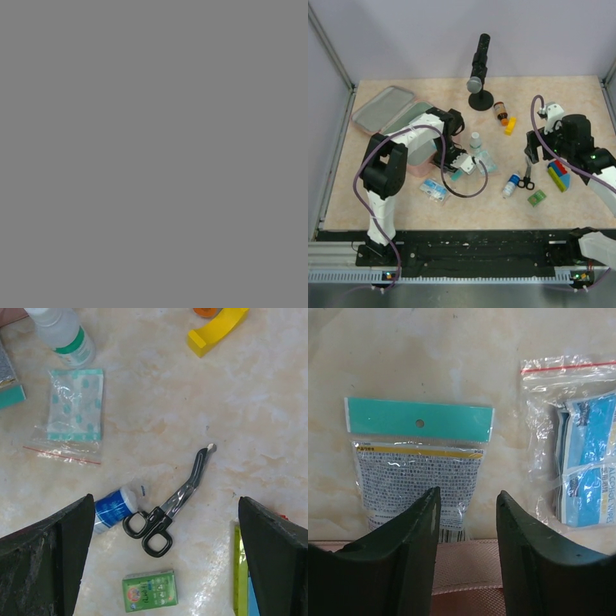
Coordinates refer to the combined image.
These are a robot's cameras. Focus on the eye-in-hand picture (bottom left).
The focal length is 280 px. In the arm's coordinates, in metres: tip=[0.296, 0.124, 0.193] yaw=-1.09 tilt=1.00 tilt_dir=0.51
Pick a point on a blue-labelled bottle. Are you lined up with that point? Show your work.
Blue-labelled bottle: pixel (116, 507)
Spot straight below the gripper: (174, 501)
Offset right in the picture ~ -0.061 m
Offset up in the picture ~ -0.007 m
Picture right, in the arm's axes = (cos(yaw), sin(yaw)) = (cos(-1.09), sin(-1.09)) = (0.462, -0.887)
Picture up, in the arm's axes = (-sin(yaw), cos(yaw)) = (0.887, 0.462)
Move = offset right * picture right + offset up * picture up = -0.061 * (0.462, -0.887) + (-0.007) * (0.887, 0.462) = (-0.034, 0.051) m
Goal = tip + move = (0.296, 0.124) + (-0.034, 0.051) = (0.262, 0.175) m
Length of the move = sqrt((-0.034)**2 + 0.051**2) = 0.061 m
Lined up (within 0.02 m)? 0.061 >= 0.02, so no
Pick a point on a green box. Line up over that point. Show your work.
Green box: pixel (150, 590)
Spot straight below the gripper: (174, 501)
Offset right in the picture ~ -0.025 m
Offset up in the picture ~ -0.098 m
Picture right, in the arm's axes = (cos(yaw), sin(yaw)) = (cos(-1.09), sin(-1.09)) = (0.462, -0.887)
Picture up, in the arm's axes = (-sin(yaw), cos(yaw)) = (0.887, 0.462)
Move = offset right * picture right + offset up * picture up = -0.025 * (0.462, -0.887) + (-0.098) * (0.887, 0.462) = (-0.098, -0.023) m
Goal = tip + move = (0.296, 0.124) + (-0.098, -0.023) = (0.198, 0.101) m
Length of the move = sqrt((-0.098)**2 + (-0.023)**2) = 0.101 m
Lined up before the move (within 0.02 m)? 0.101 >= 0.02, so no
